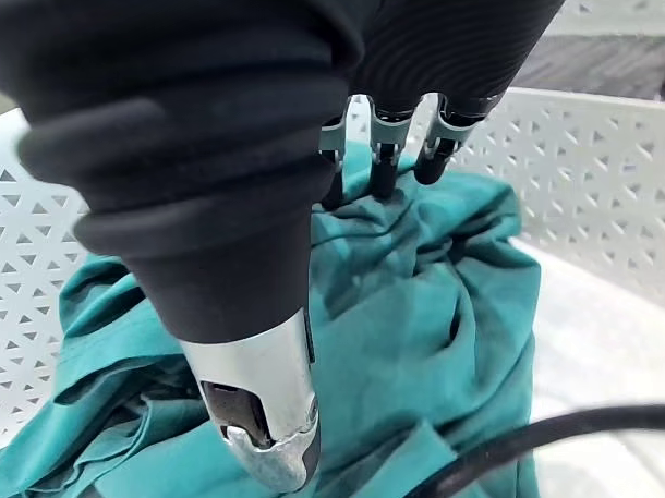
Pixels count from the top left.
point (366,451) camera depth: 116 mm
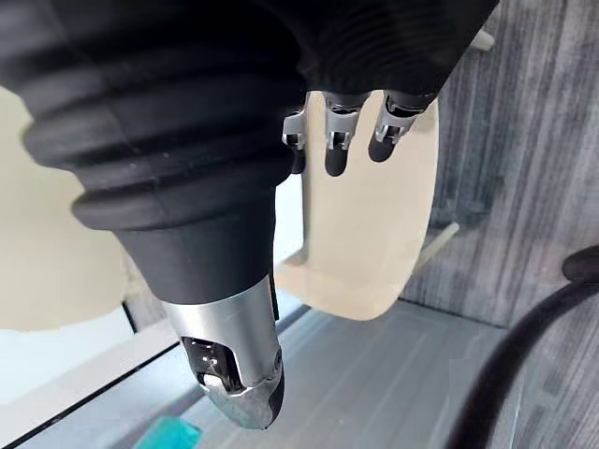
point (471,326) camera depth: 632 mm
